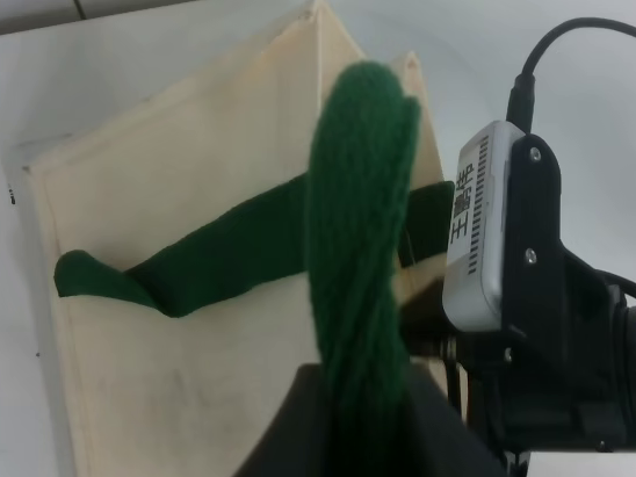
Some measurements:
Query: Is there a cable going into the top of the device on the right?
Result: Yes, a black cable plugs into the top of it.
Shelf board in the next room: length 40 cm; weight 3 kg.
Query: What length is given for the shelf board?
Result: 40 cm
Query: Please tell me the depth of point (474, 84) as seen from the camera. Say it as you would aloud.
Result: twenty inches
Query: Length of the straight line joining the point at (174, 345) and point (474, 84)? Say it as you would aloud.
Result: eleven inches
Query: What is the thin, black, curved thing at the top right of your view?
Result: It is a cable.
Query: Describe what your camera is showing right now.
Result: A cream-coloured item, possibly a bag or box, with a dark green strip across it lies on a pale surface, with a blurry green strip close to the camera and a black and silver device with a cable on the right.
Query: For this image, determine the depth of the point at (174, 345). Say it as you would aloud.
Result: fifteen inches
